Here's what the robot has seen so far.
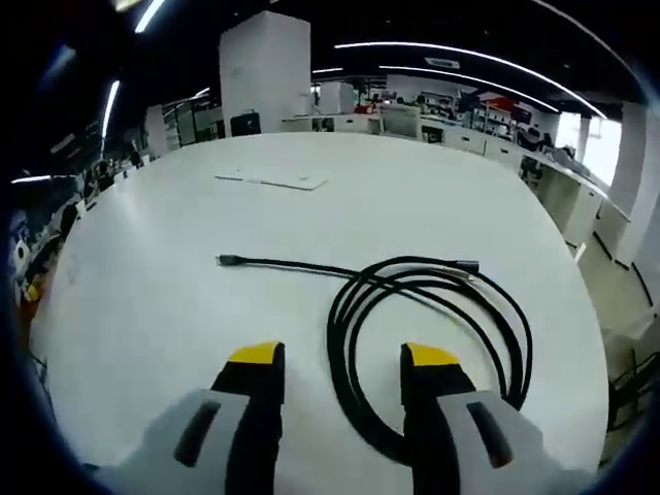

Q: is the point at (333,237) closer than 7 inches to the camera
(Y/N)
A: N.
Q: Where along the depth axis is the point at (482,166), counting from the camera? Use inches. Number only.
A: 21.7
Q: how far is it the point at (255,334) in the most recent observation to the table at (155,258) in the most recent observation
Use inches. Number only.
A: 8.4
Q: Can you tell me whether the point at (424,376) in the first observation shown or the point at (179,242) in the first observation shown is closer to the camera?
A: point at (424,376) in the first observation shown
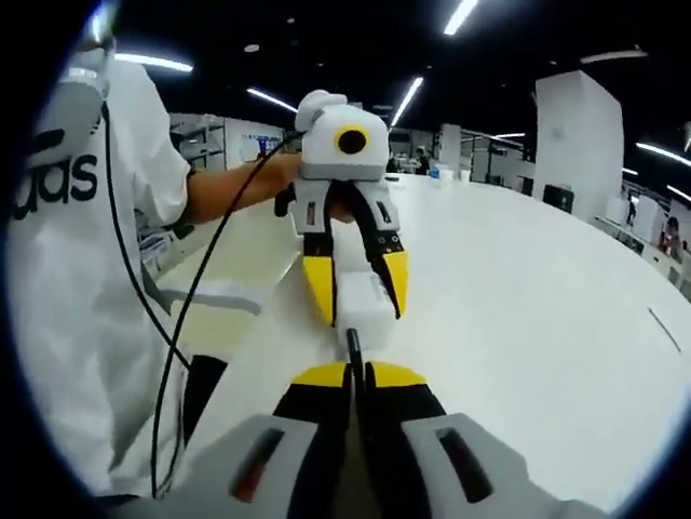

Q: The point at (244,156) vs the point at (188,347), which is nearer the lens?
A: point at (188,347)
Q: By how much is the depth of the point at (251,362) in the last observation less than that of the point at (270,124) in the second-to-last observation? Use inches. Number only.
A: 97.6
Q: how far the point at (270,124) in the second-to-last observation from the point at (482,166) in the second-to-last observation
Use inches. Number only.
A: 117.2
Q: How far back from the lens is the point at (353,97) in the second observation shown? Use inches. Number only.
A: 182.1
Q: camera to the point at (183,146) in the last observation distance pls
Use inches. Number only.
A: 114.6
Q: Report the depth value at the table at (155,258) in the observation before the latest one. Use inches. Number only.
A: 8.6
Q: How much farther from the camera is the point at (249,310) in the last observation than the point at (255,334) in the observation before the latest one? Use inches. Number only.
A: 7.5
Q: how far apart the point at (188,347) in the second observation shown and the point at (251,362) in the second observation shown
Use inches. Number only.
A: 9.6
